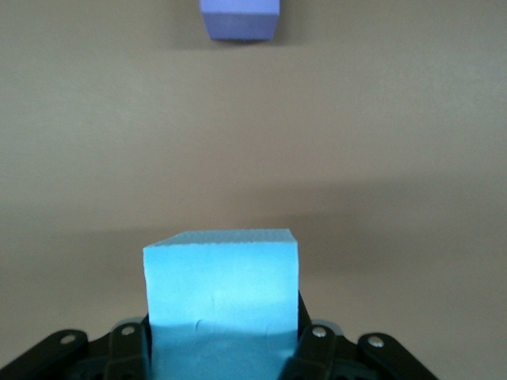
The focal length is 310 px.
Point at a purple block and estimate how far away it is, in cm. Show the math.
Pixel: (239, 18)
Endpoints: (203, 20), (278, 20)
Size in the image = 278 - 203 = 75 px
Actual size ≈ 6.0 cm
Depth = focal length * actual size / size in the image = 310 * 6.0 / 75 = 24.8 cm
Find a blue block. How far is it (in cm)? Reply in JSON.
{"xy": [222, 292], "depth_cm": 11.0}
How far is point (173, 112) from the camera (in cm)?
29.5
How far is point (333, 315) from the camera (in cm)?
33.7
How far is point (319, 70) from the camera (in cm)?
29.7
